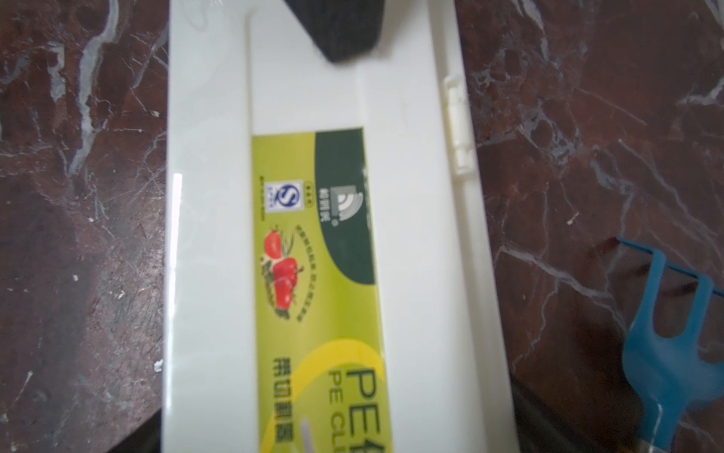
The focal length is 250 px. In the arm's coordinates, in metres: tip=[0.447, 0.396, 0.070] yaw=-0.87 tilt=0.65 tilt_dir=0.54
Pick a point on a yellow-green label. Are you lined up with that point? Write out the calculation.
Yellow-green label: at (322, 379)
Going straight down, the gripper lands at: (355, 373)
Offset right in the image ≈ -0.012 m
Offset up in the image ≈ 0.009 m, after correcting for the viewing angle (in raw pixels, the point is below the landing spot)
Image right, in the arm's axes = (cos(yaw), sin(yaw)) = (cos(-0.87), sin(-0.87)) = (0.645, -0.764)
Image up, in the arm's axes = (-sin(yaw), cos(yaw)) = (0.764, 0.645)
Move = offset right · image right + offset up · image up = -0.012 · (0.645, -0.764) + 0.009 · (0.764, 0.645) = (-0.001, 0.015) m
Target = tip + move = (0.447, 0.396) + (-0.001, 0.015) = (0.446, 0.411) m
Distance to move = √((-0.001)² + 0.015²) = 0.015 m
Lined up (within 0.02 m)? 0.015 < 0.02, so yes
